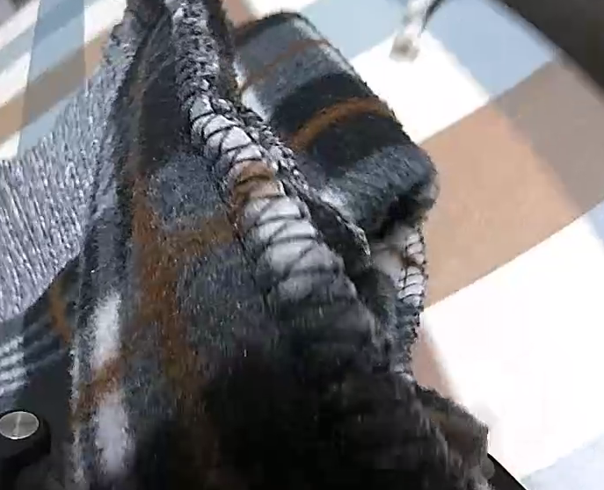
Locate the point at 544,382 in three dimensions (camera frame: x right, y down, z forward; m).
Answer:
(0.074, 0.042, 0.149)

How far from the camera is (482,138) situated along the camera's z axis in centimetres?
19.9

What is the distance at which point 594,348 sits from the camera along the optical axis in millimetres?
147

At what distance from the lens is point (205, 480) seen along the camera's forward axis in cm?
6.9

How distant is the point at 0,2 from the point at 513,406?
5.147ft

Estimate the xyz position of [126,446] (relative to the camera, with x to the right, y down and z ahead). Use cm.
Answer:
(-2.4, 3.0, 7.3)

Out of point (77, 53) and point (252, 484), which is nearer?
point (252, 484)

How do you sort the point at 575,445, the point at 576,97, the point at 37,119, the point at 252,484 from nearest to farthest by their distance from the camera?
the point at 252,484
the point at 575,445
the point at 576,97
the point at 37,119

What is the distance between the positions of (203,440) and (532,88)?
0.190 meters

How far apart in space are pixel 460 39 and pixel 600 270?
123mm

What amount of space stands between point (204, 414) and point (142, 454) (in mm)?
11

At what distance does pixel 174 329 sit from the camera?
0.261ft

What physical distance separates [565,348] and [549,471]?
37 millimetres

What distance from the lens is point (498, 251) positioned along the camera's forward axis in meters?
0.176

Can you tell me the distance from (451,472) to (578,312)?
4.38 inches

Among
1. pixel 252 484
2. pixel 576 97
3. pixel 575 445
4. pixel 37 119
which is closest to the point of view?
pixel 252 484

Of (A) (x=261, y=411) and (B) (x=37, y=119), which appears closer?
(A) (x=261, y=411)

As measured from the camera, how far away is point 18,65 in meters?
0.421

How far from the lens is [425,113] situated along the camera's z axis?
216 mm

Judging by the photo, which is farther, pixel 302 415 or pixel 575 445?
pixel 575 445

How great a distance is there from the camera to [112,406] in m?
0.078

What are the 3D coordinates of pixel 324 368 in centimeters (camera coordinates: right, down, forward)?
(0.3, 1.6, 6.9)

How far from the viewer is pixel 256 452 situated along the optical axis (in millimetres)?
69
